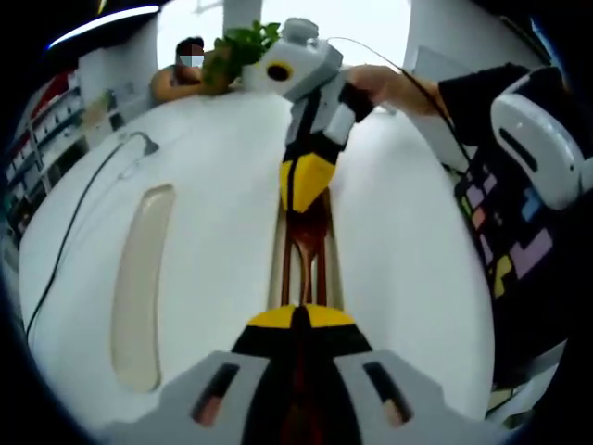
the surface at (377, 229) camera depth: 199 millimetres
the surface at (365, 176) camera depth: 269 millimetres
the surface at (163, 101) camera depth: 722 millimetres
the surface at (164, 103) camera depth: 707 millimetres
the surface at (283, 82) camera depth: 154 millimetres
